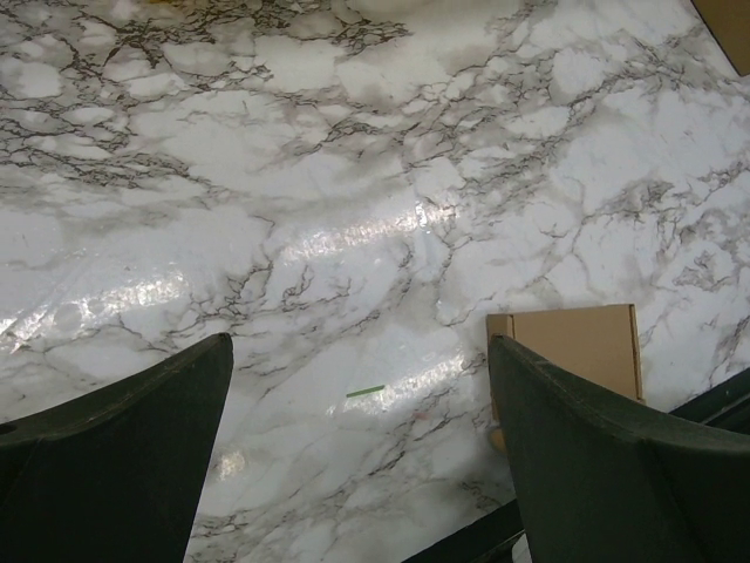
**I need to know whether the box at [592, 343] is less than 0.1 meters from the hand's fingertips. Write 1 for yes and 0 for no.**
0

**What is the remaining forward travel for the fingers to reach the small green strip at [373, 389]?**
2.8 inches

